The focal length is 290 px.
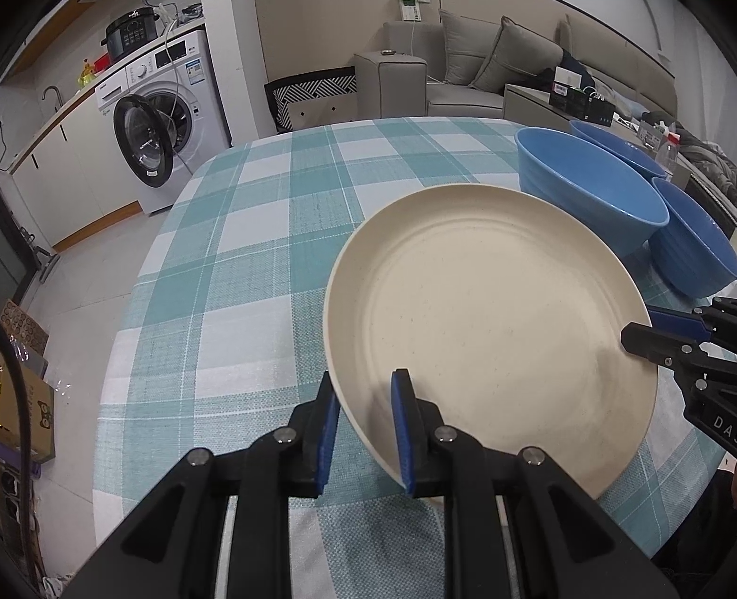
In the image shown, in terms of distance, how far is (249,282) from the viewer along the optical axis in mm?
232

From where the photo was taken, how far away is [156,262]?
0.863ft

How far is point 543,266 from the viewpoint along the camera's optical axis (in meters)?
0.178

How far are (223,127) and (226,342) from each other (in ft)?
4.289

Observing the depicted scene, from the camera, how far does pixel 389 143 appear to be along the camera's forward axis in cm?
40.1

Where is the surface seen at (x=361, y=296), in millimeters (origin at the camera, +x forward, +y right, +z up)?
(158, -4, 2)

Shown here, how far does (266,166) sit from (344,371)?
37.0 centimetres

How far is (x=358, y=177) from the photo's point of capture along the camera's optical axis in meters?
0.332

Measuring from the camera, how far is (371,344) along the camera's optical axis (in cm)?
14.8

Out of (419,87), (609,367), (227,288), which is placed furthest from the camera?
(419,87)

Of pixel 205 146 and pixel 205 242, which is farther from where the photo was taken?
pixel 205 146

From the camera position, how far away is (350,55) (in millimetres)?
1257

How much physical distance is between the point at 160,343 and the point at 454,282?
232 millimetres

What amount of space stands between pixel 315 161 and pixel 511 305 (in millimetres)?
331

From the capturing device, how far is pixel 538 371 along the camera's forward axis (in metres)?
0.140

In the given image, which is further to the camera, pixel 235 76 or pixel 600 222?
pixel 235 76

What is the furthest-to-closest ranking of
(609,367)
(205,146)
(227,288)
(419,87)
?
1. (205,146)
2. (419,87)
3. (227,288)
4. (609,367)

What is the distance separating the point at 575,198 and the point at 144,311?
0.377 m

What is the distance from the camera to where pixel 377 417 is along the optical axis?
0.125 m

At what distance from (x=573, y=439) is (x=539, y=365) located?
48 mm

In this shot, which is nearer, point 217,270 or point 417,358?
point 417,358

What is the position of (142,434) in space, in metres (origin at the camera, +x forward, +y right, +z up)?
(0.146, -0.165, -0.097)

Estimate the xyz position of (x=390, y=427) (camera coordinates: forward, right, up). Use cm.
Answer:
(12.3, 1.0, -5.8)
